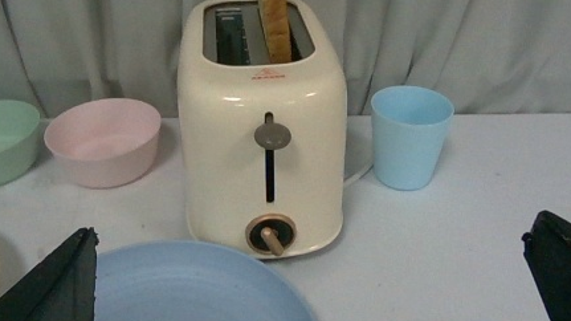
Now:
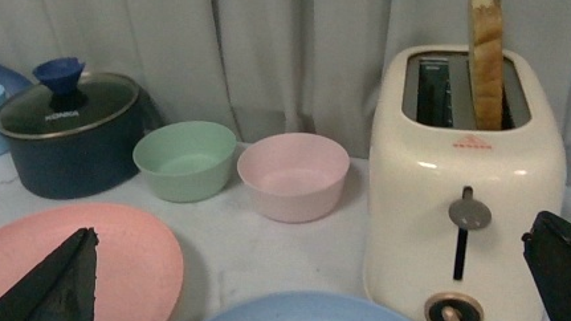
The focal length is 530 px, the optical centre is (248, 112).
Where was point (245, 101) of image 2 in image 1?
[44, 73]
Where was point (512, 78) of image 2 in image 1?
[296, 19]
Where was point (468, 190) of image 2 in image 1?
[269, 115]
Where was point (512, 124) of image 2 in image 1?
[299, 56]
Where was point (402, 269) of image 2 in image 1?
[221, 203]
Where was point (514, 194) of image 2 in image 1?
[308, 113]
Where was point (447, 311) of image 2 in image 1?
[265, 231]
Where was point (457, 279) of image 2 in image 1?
[270, 200]
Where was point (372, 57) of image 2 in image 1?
[171, 14]
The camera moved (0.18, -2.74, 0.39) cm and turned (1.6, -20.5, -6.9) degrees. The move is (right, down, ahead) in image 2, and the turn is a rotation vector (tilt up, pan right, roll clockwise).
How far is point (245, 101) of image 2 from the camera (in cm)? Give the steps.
Same point in image 1: (44, 73)
Lens distortion: small
Corrected for the turn = (44, 73) rotated by (-1.6, 20.5, 6.9) degrees = (247, 78)
Parallax in y = 78 - 101 = -23 px
Pixels from centre = 78 - 112 = -34 px
Depth = (focal length * move down - pixels from centre * move ahead) / parallax = (530 * (-2.74) - (-34) * 0.39) / (-23) = (-1452.2 - (-13.26)) / (-23) = -1438.94 / (-23) = 62.6 cm
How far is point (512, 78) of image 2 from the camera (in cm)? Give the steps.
Same point in image 1: (296, 19)
Lens distortion: small
Corrected for the turn = (296, 19) rotated by (-1.6, 20.5, 6.9) degrees = (513, 44)
Parallax in y = 44 - 78 = -34 px
Pixels from centre = 44 - 112 = -68 px
Depth = (focal length * move down - pixels from centre * move ahead) / parallax = (530 * (-2.74) - (-68) * 0.39) / (-34) = (-1452.2 - (-26.52)) / (-34) = -1425.68 / (-34) = 41.9 cm
